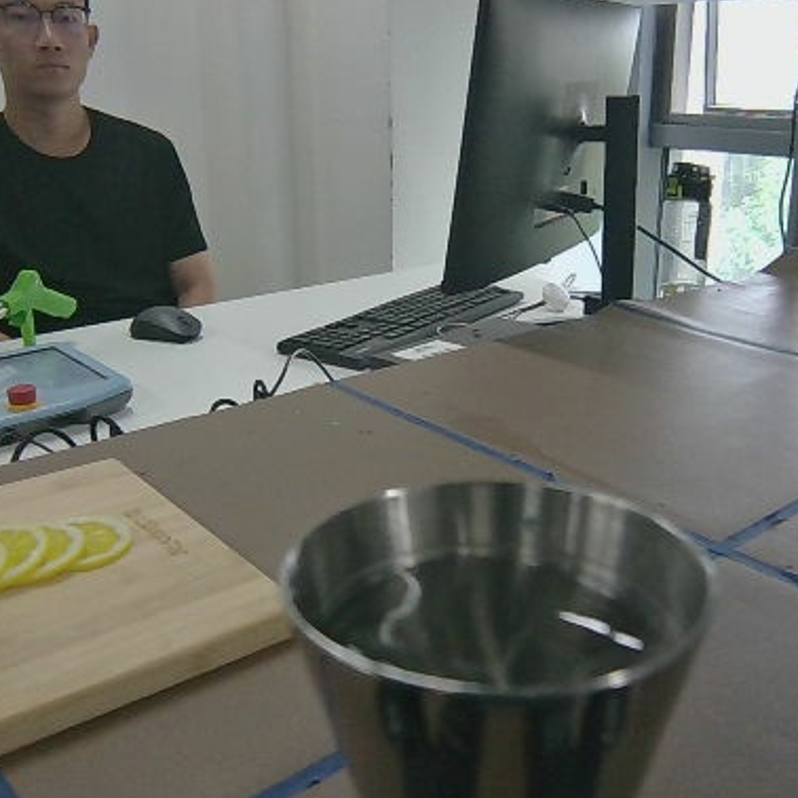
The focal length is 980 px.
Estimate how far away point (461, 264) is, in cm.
103.8
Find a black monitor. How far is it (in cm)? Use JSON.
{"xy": [549, 47], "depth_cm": 108.0}
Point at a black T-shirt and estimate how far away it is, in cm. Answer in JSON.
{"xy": [100, 220], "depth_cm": 170.6}
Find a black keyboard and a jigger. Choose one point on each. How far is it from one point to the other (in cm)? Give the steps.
Black keyboard: at (353, 343), depth ≈ 129.1 cm
Jigger: at (499, 632), depth ≈ 17.4 cm
Difference in the image plane ≈ 12.0 cm
Depth difference = 129.1 - 17.4 = 111.7 cm
Straight-line distance = √(difference in the image plane² + depth difference²) = √(12.0² + 111.7²) = 112.3 cm
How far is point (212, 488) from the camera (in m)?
0.663
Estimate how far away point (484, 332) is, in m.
1.167
